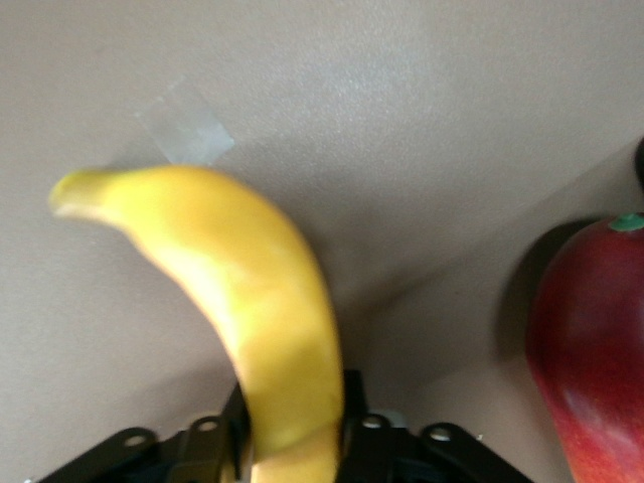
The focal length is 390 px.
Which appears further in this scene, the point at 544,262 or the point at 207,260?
the point at 544,262

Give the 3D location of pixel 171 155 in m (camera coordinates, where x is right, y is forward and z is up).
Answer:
(-0.055, 0.140, 0.033)

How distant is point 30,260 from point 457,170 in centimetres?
16.4

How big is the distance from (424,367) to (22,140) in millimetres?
173

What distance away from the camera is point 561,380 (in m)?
0.119

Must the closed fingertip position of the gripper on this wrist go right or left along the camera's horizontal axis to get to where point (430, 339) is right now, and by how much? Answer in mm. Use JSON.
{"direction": "right", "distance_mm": 52}

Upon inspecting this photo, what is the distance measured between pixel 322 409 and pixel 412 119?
0.104 m

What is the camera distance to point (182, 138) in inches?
5.48

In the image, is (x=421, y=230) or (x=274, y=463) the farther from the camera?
(x=421, y=230)

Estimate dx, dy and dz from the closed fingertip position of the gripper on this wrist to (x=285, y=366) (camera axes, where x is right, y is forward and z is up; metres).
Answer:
(-0.002, -0.043, 0.025)

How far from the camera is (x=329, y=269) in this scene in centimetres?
15.0

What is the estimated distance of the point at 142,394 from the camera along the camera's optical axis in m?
0.158

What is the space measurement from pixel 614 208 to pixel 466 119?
0.221 feet

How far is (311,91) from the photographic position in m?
0.137

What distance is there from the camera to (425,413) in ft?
0.530

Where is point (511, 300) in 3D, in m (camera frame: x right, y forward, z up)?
(0.073, 0.153, -0.021)

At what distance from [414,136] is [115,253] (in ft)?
0.393

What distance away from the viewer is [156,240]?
0.117m

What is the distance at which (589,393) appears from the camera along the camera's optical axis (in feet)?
0.369

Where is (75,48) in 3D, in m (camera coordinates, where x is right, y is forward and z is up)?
(-0.086, 0.133, 0.068)

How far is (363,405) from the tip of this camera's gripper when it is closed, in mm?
42

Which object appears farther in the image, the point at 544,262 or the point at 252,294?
the point at 544,262

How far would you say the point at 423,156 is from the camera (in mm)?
143

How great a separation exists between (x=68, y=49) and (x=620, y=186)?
205 mm
